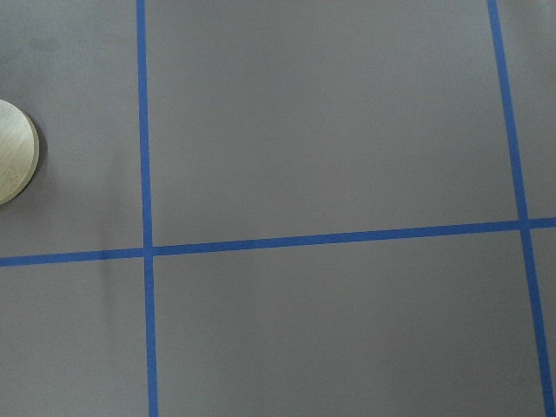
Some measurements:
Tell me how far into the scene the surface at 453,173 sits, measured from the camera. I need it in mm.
431 mm.
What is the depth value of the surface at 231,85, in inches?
18.0 in.
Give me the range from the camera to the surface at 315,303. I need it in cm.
42.5 cm.
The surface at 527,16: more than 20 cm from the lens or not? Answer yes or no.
Yes.
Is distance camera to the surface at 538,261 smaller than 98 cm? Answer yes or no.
Yes.
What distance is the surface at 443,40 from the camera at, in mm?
448 mm.
